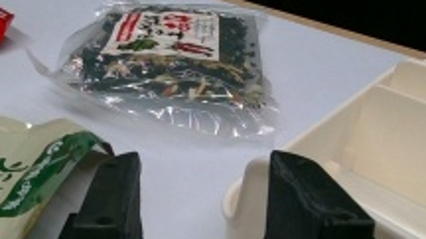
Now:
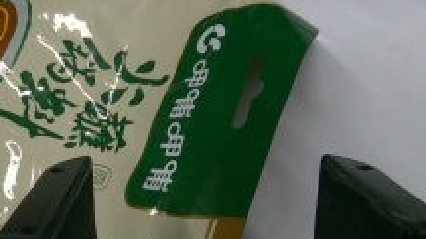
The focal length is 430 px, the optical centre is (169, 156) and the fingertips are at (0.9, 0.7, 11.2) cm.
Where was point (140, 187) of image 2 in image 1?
[1, 209]
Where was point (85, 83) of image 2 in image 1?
out of view
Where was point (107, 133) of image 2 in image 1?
out of view
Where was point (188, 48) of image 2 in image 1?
[41, 153]
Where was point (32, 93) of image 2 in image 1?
out of view
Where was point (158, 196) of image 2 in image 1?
[11, 211]
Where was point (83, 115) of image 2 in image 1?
out of view
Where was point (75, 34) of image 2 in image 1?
out of view
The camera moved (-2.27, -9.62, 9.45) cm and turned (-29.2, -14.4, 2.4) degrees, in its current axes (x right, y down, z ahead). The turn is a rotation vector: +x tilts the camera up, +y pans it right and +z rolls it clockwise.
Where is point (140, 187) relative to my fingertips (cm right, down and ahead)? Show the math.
Same point in image 1: (1, 209)
Lens distortion: small
With the camera's turn undone = (1, 209) rotated by (29.2, 14.4, -2.4) degrees = (109, -11)
Shift in y = -11 - 187 = -198 px
Pixels from centre = -11 - 156 = -167 px
Depth = (focal length × move down - pixels from centre × move ahead) / shift = (430 × (-9.62) - (-167) × 9.45) / (-198) = (-4136.6 - (-1578.15)) / (-198) = -2558.45 / (-198) = 12.9 cm
Right of the camera = (x - centre x) × depth / focal length = (140 - 169) × 12.9 / 430 = -0.9 cm
Down from the camera = (y - centre y) × depth / focal length = (187 - 156) × 12.9 / 430 = 0.9 cm
Offset = (right, down, depth) - fingertips = (-0.9, 0.9, 12.9) - (0.9, 0.7, 11.2) = (-1.8, 0.2, 1.7) cm
Between the fingers? no
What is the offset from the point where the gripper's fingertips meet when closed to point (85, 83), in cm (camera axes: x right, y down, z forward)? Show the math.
Same point in image 1: out of view, so can't triangulate
Estimated depth ≈ 16.1 cm
Right of the camera = (x - centre x) × depth / focal length = (85 - 169) × 16.1 / 430 = -3.1 cm
Down from the camera = (y - centre y) × depth / focal length = (83 - 156) × 16.1 / 430 = -2.7 cm
Offset = (right, down, depth) - fingertips = (-3.1, -2.7, 16.1) - (0.9, 0.7, 11.2) = (-4.0, -3.4, 4.9) cm
Between the fingers? no
